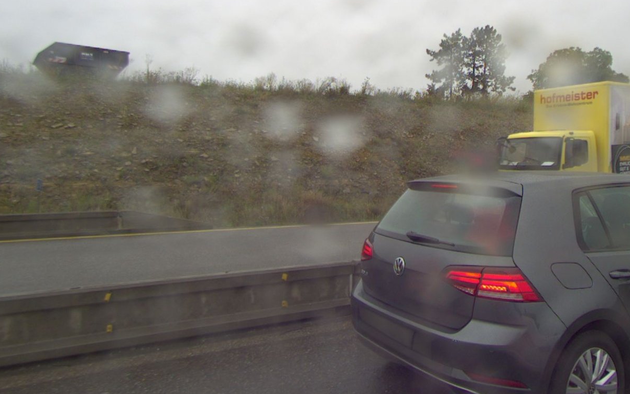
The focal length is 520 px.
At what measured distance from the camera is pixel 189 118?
75.5 ft

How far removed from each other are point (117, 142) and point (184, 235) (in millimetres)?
11143

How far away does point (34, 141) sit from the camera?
18851mm

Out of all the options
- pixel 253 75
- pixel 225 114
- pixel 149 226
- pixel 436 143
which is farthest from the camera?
pixel 253 75

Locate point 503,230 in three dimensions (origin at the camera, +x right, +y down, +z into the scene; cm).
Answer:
(95, 16, 254)

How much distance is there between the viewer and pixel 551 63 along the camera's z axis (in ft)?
230

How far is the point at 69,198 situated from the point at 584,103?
15823mm

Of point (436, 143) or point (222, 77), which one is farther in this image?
point (222, 77)

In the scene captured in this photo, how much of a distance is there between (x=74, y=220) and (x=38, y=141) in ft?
30.7

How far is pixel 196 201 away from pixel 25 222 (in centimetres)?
543

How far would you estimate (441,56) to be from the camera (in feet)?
187

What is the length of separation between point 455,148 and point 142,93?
15.6 metres

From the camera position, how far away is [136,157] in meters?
19.6

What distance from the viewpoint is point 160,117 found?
2252 cm

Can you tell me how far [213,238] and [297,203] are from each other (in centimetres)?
685

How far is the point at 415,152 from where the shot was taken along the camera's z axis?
25787 mm

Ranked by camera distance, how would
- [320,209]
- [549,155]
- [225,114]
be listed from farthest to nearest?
[225,114]
[320,209]
[549,155]

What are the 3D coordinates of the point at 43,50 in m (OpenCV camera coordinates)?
(-12.60, -6.60, 24.89)

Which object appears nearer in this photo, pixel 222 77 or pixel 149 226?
pixel 149 226

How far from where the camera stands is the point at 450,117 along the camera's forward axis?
30.8 m

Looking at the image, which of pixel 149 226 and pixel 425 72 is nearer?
pixel 149 226

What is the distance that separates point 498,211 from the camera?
8.67 feet

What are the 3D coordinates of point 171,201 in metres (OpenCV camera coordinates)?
(-4.34, 0.11, 16.23)
